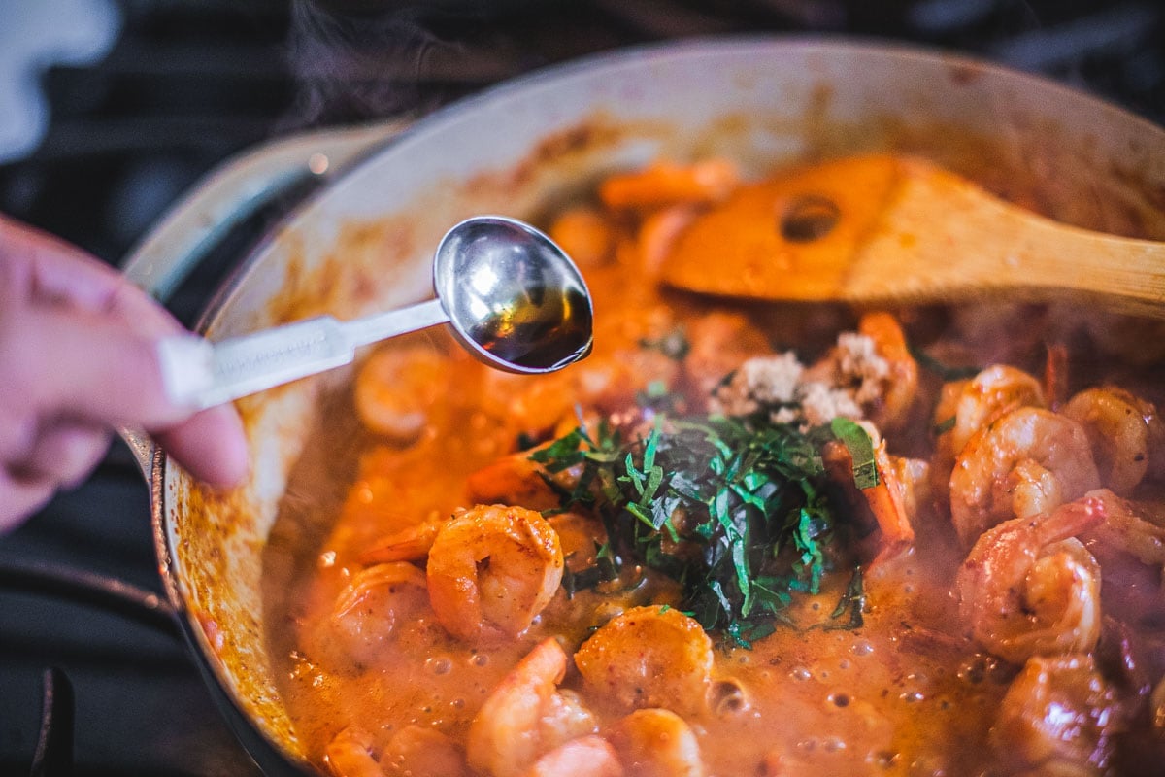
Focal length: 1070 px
Query: Quick one: depth of the pan handle at column 231, row 209? In inches, please.
Result: 14.3
Query: What depth does the camera see the shrimp at column 1033, row 585 at? In inches, please.
Result: 10.5
Query: Tell me the distance between the camera and the spoon handle at column 301, row 351. In inches, please.
Result: 9.3
Query: Give the depth of the metal measuring spoon at column 471, row 296 relative to the camera. In inches, please.
Result: 12.1
Query: please estimate depth for the chopped green herb at column 709, row 512
In inches, please.
Result: 11.8
